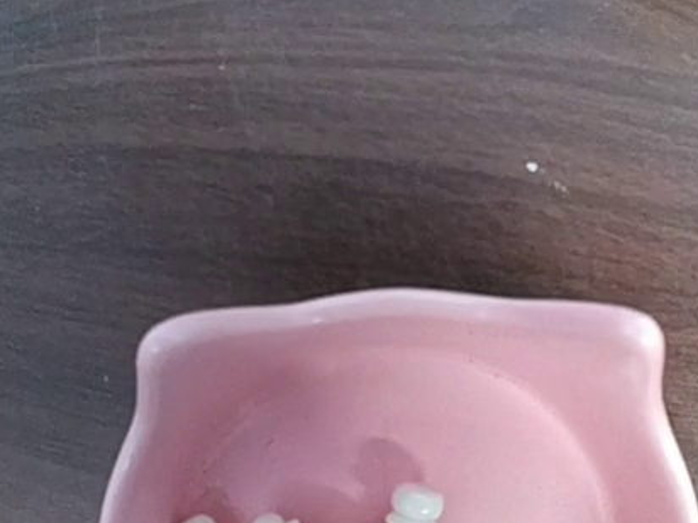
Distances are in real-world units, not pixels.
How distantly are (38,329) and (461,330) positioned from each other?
12.1cm

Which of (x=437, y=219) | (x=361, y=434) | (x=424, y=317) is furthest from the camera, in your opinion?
(x=437, y=219)

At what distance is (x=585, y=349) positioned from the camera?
0.290 ft

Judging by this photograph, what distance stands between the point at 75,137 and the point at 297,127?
0.232ft

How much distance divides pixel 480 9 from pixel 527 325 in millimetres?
111

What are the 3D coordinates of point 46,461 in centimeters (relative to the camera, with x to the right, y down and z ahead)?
(-8.8, 5.5, 14.2)

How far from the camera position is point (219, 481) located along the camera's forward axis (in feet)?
0.417

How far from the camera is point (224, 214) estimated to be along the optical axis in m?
0.152

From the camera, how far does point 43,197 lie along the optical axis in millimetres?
159

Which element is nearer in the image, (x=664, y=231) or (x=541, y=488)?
(x=541, y=488)

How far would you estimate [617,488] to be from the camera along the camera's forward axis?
0.110m

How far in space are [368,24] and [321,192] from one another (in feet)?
0.181

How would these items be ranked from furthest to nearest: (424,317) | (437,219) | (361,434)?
(437,219) > (361,434) > (424,317)

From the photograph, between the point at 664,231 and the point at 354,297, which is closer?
the point at 354,297

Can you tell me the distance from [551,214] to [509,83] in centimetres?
4.1

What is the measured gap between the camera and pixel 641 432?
9.3 centimetres

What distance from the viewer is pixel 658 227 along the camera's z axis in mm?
143

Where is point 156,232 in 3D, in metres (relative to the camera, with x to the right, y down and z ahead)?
(-0.053, -0.008, 0.153)

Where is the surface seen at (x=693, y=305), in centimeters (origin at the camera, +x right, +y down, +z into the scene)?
(9.5, 1.1, 13.8)

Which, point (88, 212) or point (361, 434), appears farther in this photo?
point (88, 212)

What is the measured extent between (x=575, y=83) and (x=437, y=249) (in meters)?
0.066

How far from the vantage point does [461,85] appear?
0.155 m

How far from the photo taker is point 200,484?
12.6cm
